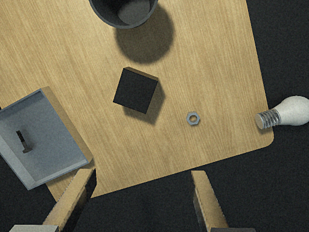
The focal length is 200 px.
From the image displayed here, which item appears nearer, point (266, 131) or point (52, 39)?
point (52, 39)

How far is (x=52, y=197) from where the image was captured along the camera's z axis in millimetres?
381

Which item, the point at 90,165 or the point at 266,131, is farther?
the point at 90,165

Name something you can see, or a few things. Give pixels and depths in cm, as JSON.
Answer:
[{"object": "bolt", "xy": [23, 143], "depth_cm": 33.3}, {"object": "cube", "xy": [135, 89], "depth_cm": 26.4}, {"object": "nut", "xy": [195, 120], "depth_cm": 32.0}, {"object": "bulb", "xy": [285, 113], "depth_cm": 28.0}, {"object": "tray", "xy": [42, 138], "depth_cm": 34.0}]

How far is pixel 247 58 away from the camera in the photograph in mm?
295

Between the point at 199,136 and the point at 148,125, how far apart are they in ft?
0.29

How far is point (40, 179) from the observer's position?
0.36 meters

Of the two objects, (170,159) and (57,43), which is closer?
(57,43)

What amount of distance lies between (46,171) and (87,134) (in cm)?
10.9

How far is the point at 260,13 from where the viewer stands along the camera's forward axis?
0.916ft

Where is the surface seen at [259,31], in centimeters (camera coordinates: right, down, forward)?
(15.4, -12.4, 28.6)

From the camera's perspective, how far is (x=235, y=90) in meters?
0.31

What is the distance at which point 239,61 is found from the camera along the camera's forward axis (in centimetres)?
29.6

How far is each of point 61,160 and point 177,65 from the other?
0.856ft

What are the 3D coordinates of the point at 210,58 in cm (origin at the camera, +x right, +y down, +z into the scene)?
(8.4, -8.7, 29.6)

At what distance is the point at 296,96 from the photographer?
11.16 inches

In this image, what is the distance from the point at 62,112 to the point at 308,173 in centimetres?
43.9

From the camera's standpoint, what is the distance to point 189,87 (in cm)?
31.0
